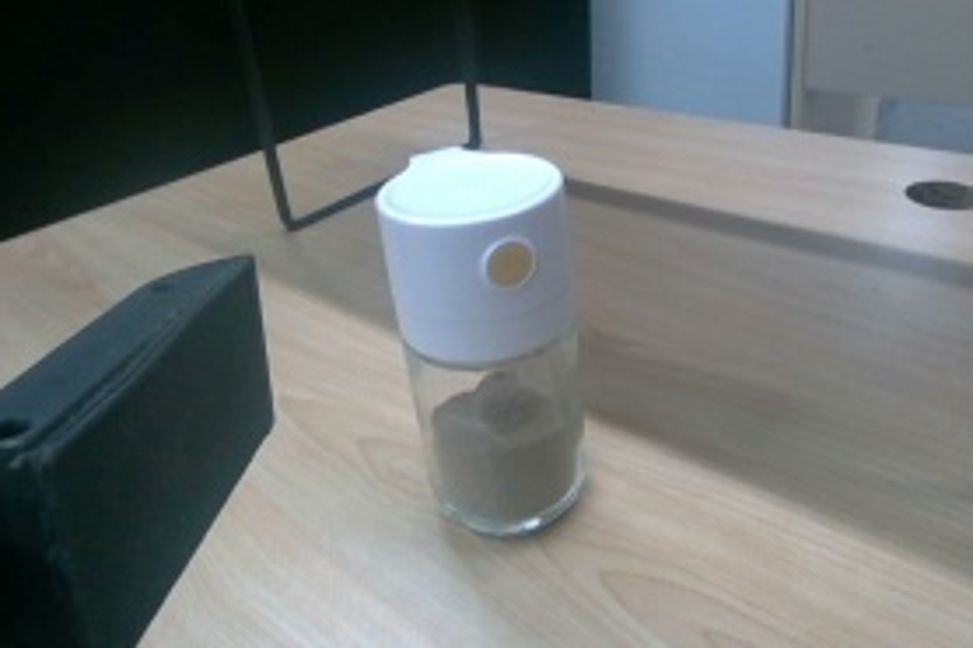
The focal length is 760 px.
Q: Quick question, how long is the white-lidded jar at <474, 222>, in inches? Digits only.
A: 7
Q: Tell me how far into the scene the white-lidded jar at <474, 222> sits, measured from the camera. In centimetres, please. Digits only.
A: 28
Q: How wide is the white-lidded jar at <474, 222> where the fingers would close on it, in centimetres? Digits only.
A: 7
